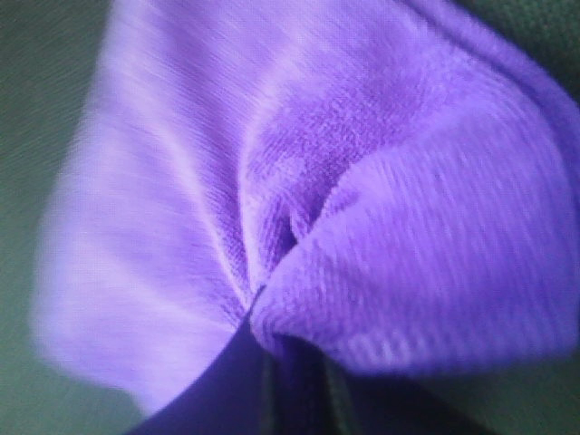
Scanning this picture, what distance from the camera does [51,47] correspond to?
15.6cm

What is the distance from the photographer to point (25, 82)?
16.3cm

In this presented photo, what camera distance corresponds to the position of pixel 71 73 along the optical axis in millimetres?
155

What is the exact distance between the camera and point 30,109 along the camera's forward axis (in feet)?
0.541
